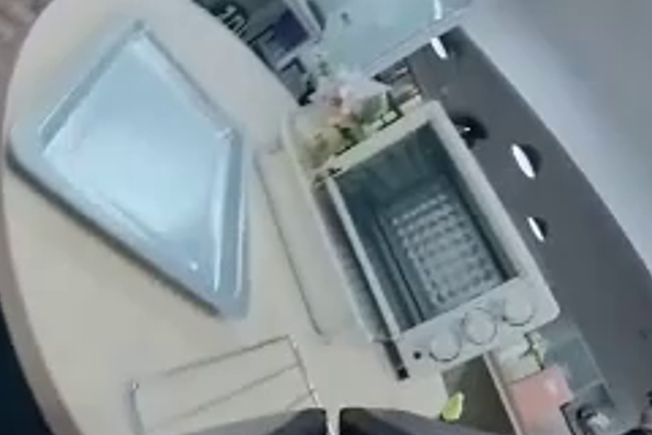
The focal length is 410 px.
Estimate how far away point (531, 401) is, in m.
2.285
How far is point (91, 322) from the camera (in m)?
0.215
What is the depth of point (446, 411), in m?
0.496
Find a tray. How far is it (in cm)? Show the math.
Location: (139, 159)
Endpoints: (69, 84), (246, 257)
Size in pixels = √((246 − 69)² + (257 − 84)²) = 248 px
Real size ≈ 21.2 cm
Depth = focal length × real size / size in pixels = 410 × 21.2 / 248 = 35.0 cm
